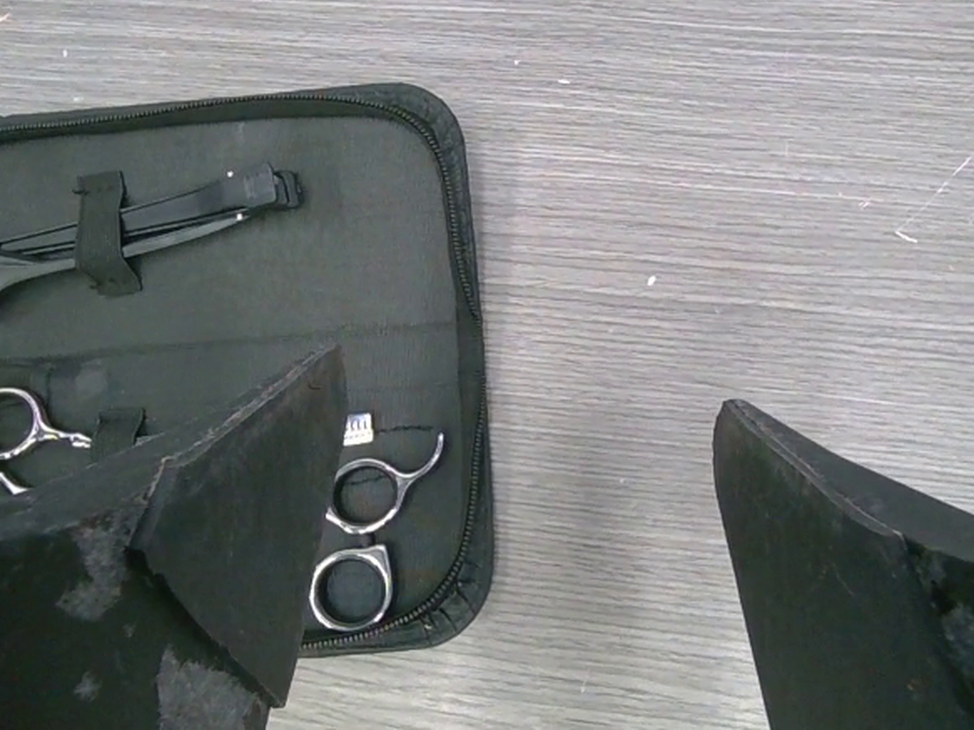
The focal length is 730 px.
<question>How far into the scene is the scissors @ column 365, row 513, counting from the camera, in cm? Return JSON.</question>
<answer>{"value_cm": 24}</answer>
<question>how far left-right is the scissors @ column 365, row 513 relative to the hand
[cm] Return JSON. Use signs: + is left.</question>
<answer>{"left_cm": 5}</answer>
